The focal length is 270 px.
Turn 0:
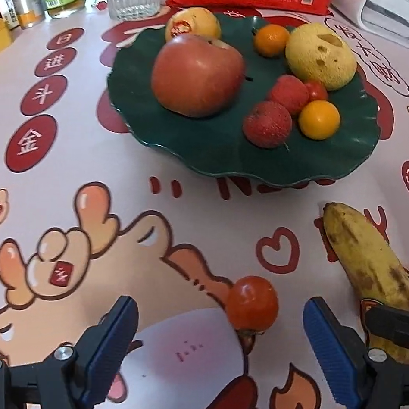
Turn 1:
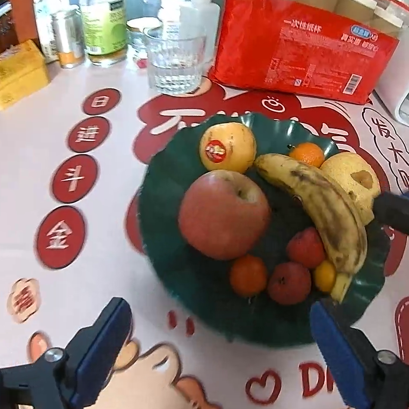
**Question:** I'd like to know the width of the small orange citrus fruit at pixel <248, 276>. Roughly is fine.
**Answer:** I'd say 1 inch.

